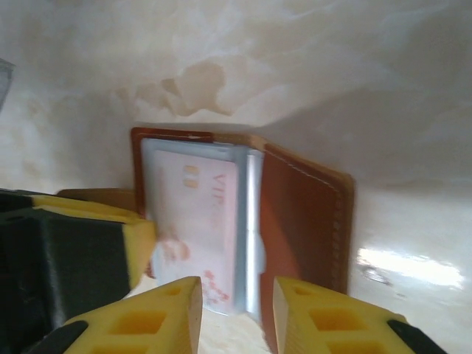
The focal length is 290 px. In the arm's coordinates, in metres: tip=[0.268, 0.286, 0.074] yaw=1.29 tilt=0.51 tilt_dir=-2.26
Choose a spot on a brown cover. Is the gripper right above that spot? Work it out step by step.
Brown cover: pixel (307, 198)
Going straight down, the gripper lands at: (284, 232)
Gap right in the picture ≈ 0.010 m
Gap up in the picture ≈ 0.017 m
Picture right, in the arm's axes = (cos(yaw), sin(yaw)) = (cos(1.29), sin(1.29)) = (0.277, 0.961)
Picture up, in the arm's axes = (-sin(yaw), cos(yaw)) = (-0.961, 0.277)
Move = gap right × picture right + gap up × picture up = 0.010 × (0.277, 0.961) + 0.017 × (-0.961, 0.277) = (-0.014, 0.014) m
New position = tip + move = (0.268, 0.286) + (-0.014, 0.014) = (0.254, 0.300) m
Length of the move = √((-0.014)² + 0.014²) = 0.01980 m
Lined up (within 0.02 m)? 0.01980 < 0.02, so yes
